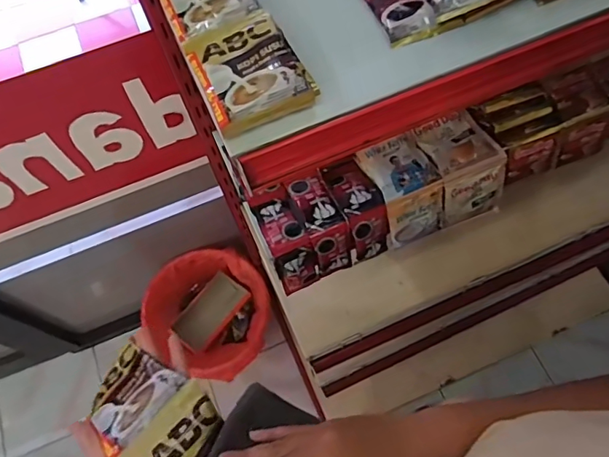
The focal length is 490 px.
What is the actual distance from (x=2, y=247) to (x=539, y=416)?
3.718ft

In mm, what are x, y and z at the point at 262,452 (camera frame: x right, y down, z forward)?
(-32, 172, 376)

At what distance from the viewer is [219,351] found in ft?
4.240

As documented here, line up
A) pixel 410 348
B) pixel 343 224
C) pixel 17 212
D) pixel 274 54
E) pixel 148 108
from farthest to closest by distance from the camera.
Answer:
pixel 410 348 → pixel 17 212 → pixel 148 108 → pixel 343 224 → pixel 274 54

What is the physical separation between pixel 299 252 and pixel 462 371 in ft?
3.016

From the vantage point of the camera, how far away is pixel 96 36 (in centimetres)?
212.2

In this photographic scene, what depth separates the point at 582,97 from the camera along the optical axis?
2.227 ft

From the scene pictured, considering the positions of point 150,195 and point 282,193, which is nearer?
point 282,193

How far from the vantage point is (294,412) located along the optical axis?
43.6 cm

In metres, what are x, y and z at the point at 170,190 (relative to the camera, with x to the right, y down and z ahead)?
(-0.316, -0.090, 1.159)

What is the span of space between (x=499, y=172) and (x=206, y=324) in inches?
34.65

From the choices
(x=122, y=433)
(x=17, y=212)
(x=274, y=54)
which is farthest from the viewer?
(x=17, y=212)

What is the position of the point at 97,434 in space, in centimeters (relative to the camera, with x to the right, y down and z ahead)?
(-17.1, 17.0, 40.5)

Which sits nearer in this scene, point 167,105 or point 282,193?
point 282,193

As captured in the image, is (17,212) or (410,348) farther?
(410,348)

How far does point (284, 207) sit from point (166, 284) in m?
0.724

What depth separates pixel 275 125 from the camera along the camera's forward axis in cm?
44.2

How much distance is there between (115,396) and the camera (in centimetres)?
42.6

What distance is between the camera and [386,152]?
2.158 ft

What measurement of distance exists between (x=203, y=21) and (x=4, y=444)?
145.4 cm

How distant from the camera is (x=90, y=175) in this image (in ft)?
2.919

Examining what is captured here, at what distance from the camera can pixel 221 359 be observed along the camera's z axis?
1278 mm

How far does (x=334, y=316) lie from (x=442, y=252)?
257 mm
